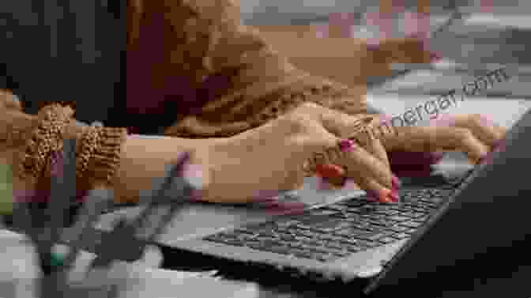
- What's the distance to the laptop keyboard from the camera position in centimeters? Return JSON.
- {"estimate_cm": 91.7}
